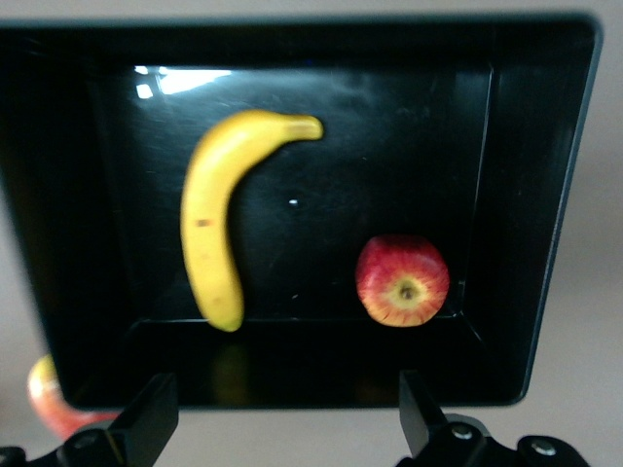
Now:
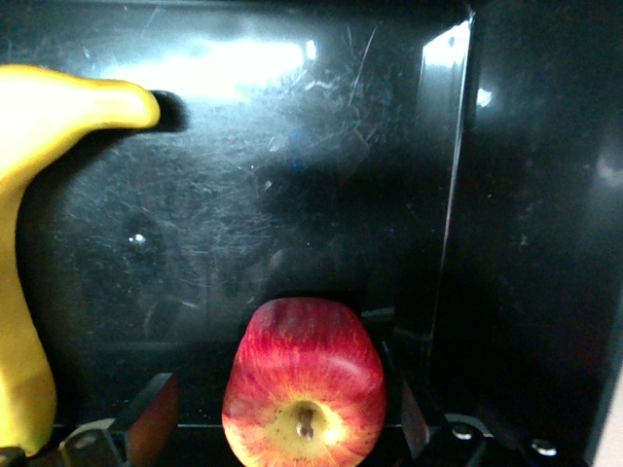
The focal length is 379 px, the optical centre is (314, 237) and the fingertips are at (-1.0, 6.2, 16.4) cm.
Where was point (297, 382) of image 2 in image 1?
[406, 267]
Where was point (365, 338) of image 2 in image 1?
[436, 249]
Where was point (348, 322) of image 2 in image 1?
[425, 242]
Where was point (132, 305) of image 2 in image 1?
[289, 242]
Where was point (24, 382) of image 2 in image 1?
[238, 284]
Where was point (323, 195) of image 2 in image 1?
[405, 173]
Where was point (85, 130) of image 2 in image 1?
[284, 142]
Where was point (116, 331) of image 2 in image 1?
[278, 259]
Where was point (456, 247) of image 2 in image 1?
[482, 199]
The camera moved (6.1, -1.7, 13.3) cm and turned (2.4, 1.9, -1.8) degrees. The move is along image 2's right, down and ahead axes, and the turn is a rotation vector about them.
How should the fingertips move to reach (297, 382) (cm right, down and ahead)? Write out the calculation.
In image 1: (406, 267)
Lens distortion: small
With the camera's turn undone = (406, 267) rotated by (-2.4, -1.9, 1.8) degrees = (392, 285)
Shift in y = 285 − 382 = -97 px
Pixels from centre = 285 − 237 = 48 px
Depth = (focal length × move down − pixels from centre × move ahead) / shift = (379 × (-1.7) − 48 × 13.3) / (-97) = (-644.3 − 638.4) / (-97) = -1282.7 / (-97) = 13.2 cm
Right of the camera = (x − centre x) × depth / focal length = (297 − 314) × 13.2 / 379 = -0.6 cm
Down from the camera = (y − centre y) × depth / focal length = (382 − 237) × 13.2 / 379 = 5.1 cm
From the fingertips = (right, down, depth) − fingertips = (-0.6, 5.1, 13.2) − (-1.0, 6.2, 16.4) = (0.4, -1.1, -3.2) cm
Between the fingers? maybe
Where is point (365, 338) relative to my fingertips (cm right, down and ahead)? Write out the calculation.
In image 1: (436, 249)
Lens distortion: small
With the camera's turn undone = (436, 249) rotated by (-2.4, -1.9, 1.8) degrees = (422, 268)
Shift in y = 268 − 338 = -70 px
Pixels from centre = 268 − 237 = 31 px
Depth = (focal length × move down − pixels from centre × move ahead) / shift = (379 × (-1.7) − 31 × 13.3) / (-70) = (-644.3 − 412.3) / (-70) = -1056.6 / (-70) = 15.1 cm
Right of the camera = (x − centre x) × depth / focal length = (365 − 314) × 15.1 / 379 = 2.0 cm
Down from the camera = (y − centre y) × depth / focal length = (338 − 237) × 15.1 / 379 = 4.0 cm
From the fingertips = (right, down, depth) − fingertips = (2.0, 4.0, 15.1) − (-1.0, 6.2, 16.4) = (3.0, -2.2, -1.3) cm
Between the fingers? no
